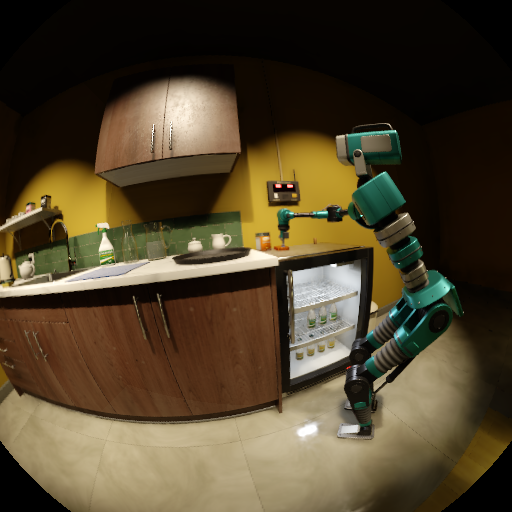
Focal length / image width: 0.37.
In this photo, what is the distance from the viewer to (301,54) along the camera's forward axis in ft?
3.348

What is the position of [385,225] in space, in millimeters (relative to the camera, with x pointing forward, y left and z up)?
(500, -410, 96)

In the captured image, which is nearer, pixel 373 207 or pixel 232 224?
pixel 373 207

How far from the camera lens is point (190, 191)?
113.2 cm

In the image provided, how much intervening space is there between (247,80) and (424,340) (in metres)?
1.974

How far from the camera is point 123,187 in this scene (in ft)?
3.290

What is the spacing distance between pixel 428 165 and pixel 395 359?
10.439 ft

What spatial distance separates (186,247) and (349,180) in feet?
4.681

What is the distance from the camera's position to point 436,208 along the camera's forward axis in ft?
6.457

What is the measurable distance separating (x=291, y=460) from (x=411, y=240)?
104.1cm

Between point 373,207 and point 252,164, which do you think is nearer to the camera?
point 373,207

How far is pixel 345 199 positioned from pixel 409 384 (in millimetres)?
1503

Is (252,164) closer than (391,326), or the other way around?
(391,326)

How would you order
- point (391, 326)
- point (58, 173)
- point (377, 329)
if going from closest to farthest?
point (391, 326)
point (377, 329)
point (58, 173)

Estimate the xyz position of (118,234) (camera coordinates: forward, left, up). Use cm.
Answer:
(102.3, 90.8, 14.2)

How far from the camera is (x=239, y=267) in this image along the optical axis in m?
0.632

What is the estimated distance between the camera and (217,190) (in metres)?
1.176

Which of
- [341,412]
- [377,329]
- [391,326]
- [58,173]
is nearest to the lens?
[391,326]

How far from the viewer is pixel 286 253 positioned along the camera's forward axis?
0.961 metres

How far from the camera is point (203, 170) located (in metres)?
1.064

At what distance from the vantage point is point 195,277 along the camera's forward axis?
2.086ft

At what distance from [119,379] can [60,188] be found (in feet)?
4.645

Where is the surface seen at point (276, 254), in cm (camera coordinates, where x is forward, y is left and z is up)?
(95.9, -10.4, 0.8)
